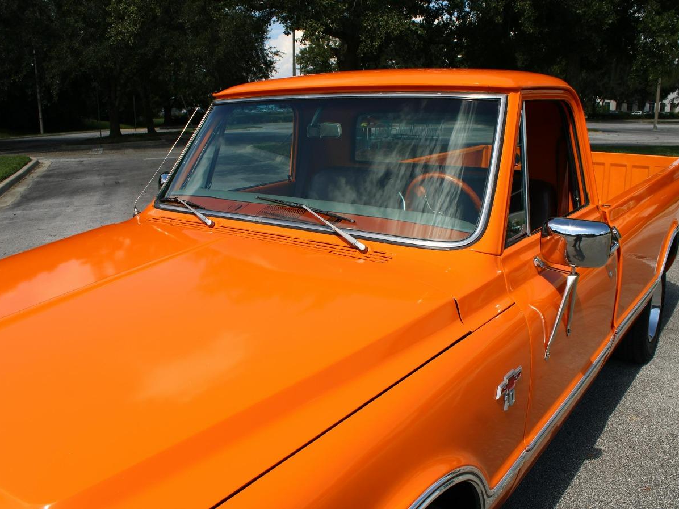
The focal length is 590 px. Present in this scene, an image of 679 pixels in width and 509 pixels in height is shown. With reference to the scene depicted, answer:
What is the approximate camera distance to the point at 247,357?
1463 millimetres

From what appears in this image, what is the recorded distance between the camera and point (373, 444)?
139 cm

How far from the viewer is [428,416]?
1.54 m

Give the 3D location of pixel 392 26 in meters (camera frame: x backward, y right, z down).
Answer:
(-16.24, 1.46, -6.27)

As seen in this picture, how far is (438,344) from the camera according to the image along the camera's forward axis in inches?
68.2

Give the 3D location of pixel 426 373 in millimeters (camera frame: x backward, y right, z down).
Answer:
(-1630, 241, 329)

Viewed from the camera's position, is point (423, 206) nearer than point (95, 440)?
No

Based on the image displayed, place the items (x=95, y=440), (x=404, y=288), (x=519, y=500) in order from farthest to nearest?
(x=519, y=500) > (x=404, y=288) > (x=95, y=440)

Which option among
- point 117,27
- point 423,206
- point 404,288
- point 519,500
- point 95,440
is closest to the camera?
point 95,440

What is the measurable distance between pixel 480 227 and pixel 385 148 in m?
0.61

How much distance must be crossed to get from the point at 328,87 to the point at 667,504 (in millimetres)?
2418

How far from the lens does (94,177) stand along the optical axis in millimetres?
14735

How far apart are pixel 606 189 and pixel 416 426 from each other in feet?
13.4

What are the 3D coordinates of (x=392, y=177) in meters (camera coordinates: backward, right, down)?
(-2.38, 0.21, -0.31)

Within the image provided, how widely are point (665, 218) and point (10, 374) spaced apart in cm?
372

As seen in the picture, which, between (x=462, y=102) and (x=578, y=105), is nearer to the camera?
(x=462, y=102)

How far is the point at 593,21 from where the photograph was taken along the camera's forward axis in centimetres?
1504

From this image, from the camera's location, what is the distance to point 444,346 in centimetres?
174

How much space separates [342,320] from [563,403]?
4.04ft

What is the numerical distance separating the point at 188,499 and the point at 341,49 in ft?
78.7

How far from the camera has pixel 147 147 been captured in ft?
77.3

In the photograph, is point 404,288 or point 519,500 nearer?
point 404,288

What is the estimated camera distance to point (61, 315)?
172 cm
